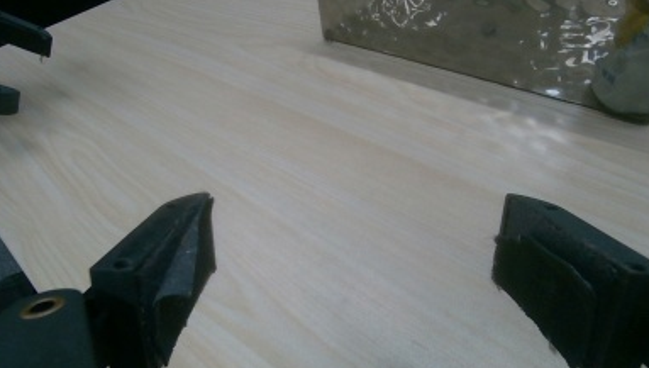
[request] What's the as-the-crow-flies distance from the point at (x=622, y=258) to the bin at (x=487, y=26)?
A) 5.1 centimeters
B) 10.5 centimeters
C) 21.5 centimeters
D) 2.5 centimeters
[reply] C)
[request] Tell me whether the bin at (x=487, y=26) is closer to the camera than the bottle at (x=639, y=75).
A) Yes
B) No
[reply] B)
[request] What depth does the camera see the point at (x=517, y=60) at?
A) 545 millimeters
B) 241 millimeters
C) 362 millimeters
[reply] B)
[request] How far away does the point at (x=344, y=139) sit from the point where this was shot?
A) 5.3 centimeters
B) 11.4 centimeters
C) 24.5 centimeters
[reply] C)
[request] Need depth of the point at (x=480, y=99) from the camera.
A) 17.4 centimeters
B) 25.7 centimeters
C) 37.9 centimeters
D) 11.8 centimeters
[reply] B)
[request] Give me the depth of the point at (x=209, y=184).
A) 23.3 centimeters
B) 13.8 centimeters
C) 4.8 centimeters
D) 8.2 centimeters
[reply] A)
